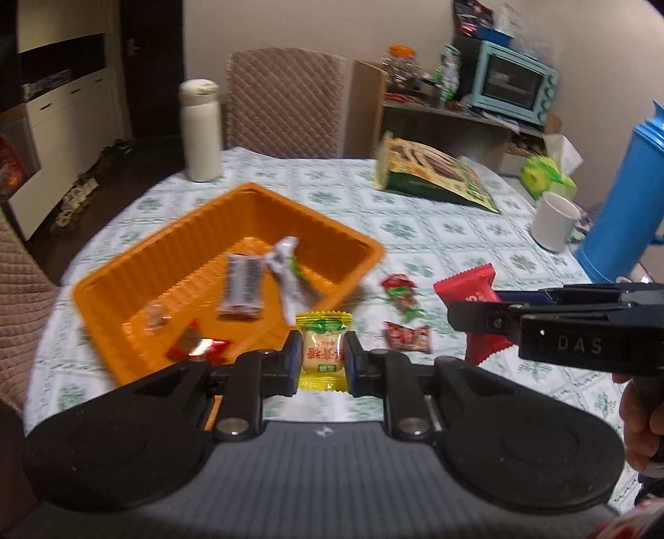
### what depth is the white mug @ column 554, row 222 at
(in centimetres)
42.1cm

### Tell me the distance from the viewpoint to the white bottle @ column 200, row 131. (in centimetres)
46.8cm

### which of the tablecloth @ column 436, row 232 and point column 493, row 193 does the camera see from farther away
point column 493, row 193

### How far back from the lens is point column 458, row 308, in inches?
6.9in

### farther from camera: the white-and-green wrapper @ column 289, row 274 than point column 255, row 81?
no

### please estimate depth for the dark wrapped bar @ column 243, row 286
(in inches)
12.6in

